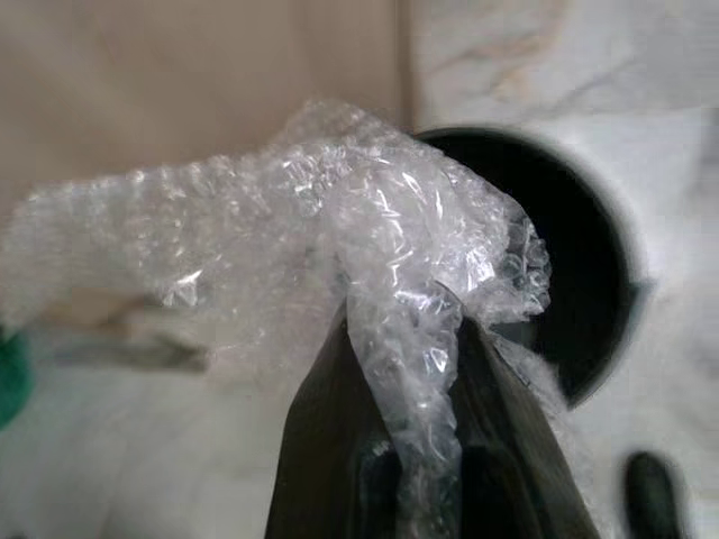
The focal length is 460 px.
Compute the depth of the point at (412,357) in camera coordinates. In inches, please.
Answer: 2.6in or so.
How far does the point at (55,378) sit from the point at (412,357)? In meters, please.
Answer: 0.993m
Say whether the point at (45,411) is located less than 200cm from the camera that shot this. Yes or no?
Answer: yes
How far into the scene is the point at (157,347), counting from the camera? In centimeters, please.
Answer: Looks like 83.5cm.
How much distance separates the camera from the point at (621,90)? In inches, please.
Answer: Maybe 31.9in.
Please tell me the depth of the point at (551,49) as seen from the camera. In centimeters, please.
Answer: About 84.1cm.
